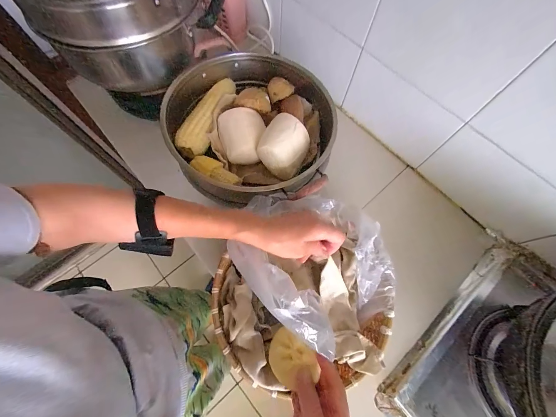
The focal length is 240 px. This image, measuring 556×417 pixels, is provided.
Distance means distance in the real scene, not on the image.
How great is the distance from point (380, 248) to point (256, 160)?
0.278 meters

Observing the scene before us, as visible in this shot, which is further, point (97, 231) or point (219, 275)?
point (219, 275)

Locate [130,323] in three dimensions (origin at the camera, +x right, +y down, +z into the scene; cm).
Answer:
(-20.9, 16.4, 34.4)

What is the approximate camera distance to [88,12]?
14.24 inches

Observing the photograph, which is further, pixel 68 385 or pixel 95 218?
pixel 95 218

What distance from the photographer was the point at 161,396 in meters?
0.318

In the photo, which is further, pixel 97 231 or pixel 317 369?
pixel 317 369

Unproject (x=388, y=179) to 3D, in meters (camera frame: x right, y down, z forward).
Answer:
(0.274, -0.071, 0.601)

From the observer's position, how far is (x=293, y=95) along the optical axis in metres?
0.525

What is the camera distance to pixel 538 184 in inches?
18.78

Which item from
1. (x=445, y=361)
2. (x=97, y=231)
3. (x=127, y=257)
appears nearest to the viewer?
(x=97, y=231)

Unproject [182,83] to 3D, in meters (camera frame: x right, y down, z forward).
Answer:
(-0.193, -0.252, 0.490)

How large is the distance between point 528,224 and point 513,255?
0.071 metres

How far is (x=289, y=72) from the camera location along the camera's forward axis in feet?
1.723

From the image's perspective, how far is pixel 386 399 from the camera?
43.0 cm

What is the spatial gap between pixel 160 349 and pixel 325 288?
0.265 metres

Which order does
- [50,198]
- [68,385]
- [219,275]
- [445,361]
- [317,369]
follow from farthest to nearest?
[445,361], [219,275], [317,369], [50,198], [68,385]

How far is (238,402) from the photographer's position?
45.50 inches

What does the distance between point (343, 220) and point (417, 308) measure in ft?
1.038

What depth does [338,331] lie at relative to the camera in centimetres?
38.8

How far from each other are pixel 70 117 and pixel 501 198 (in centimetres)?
120.6

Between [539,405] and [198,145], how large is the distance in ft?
2.092

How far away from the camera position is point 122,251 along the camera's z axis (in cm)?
120.5
